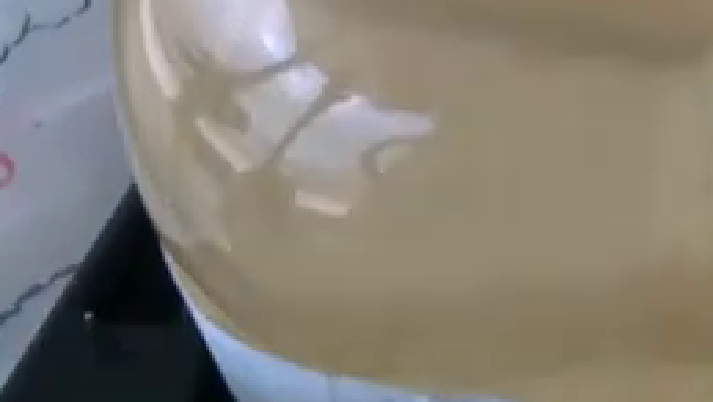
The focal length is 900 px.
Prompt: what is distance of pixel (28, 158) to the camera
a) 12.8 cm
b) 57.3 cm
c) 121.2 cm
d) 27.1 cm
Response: d

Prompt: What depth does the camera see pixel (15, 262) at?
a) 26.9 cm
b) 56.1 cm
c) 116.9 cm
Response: a

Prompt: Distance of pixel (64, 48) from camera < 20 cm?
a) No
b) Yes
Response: a

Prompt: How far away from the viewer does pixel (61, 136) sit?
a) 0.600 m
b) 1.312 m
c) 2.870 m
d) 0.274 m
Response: d

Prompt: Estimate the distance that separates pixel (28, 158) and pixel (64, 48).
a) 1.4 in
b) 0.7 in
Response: a

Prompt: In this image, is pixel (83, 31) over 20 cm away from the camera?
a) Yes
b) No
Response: a

